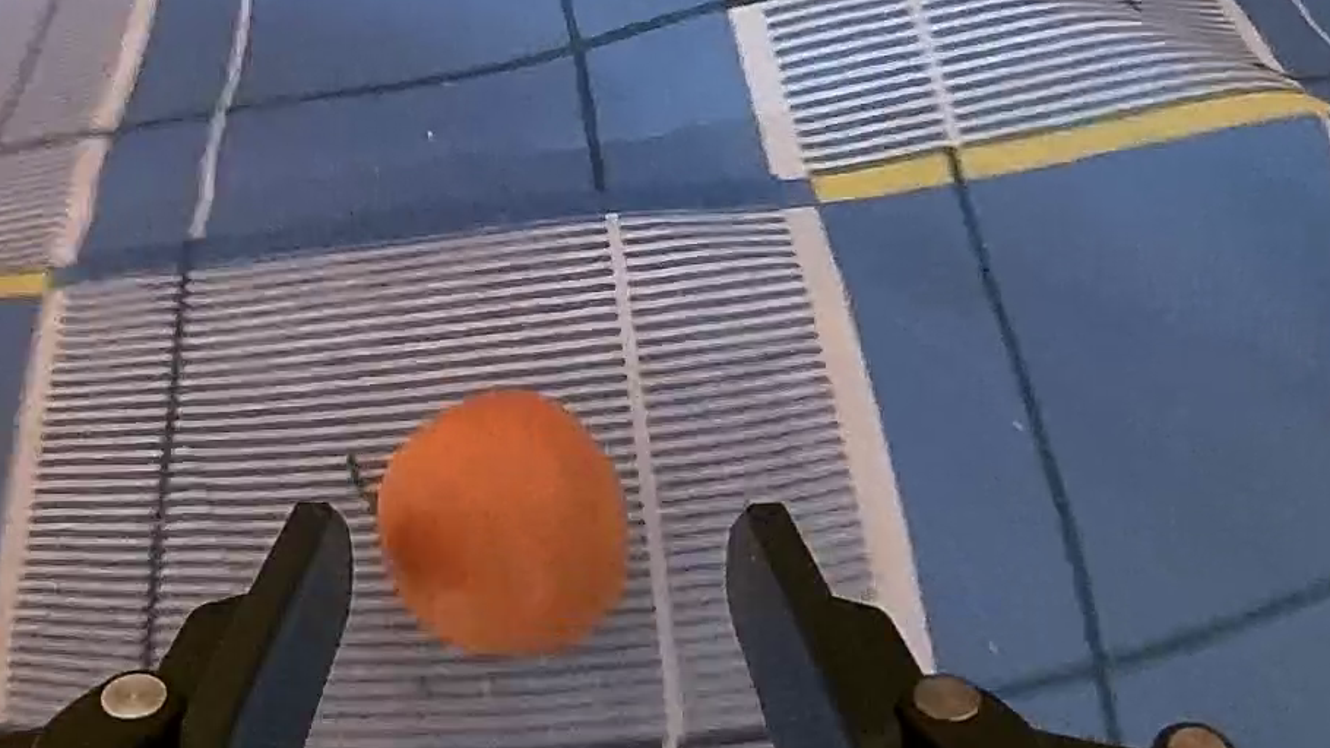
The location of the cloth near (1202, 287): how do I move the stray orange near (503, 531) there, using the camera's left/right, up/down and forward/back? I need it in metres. right 0.145, then up 0.033, then forward 0.033
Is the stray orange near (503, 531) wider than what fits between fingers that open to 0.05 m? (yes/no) No
